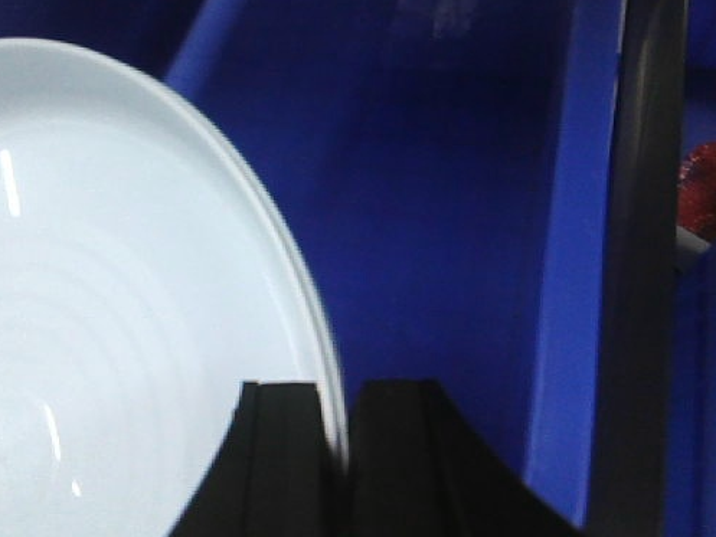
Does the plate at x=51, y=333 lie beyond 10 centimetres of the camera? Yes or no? Yes
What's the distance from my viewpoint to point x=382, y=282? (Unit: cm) The camera sees point x=382, y=282 at a depth of 41.8 centimetres.
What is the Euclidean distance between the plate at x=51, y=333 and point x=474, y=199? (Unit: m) The plate at x=51, y=333 and point x=474, y=199 are 0.320 metres apart.
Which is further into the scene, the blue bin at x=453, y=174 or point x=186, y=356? Comparing point x=186, y=356 and the blue bin at x=453, y=174, the more distant object is the blue bin at x=453, y=174.
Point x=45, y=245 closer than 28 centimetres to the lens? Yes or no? Yes
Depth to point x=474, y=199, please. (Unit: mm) The estimated depth of point x=474, y=199 from the camera is 440 millimetres.
